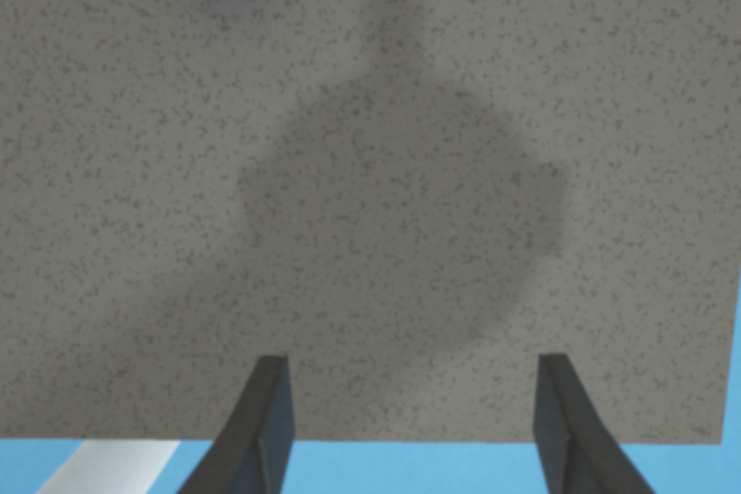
I need to line up with pixel (577, 133). How far sideways?
[A] right: 8.0 cm
[B] left: 8.0 cm
Answer:
A
Are the jaws nearer pixel (602, 18) or pixel (9, 182)?
[A] pixel (602, 18)
[B] pixel (9, 182)
Answer:
A
tell me up or down in the wrist image to point at pixel (577, 133)
[A] down
[B] up
Answer:
B
Forward distance along the approach axis, fingertips to pixel (577, 133)?
[A] 16.8 cm
[B] 6.8 cm
[C] 10.7 cm
Answer:
A
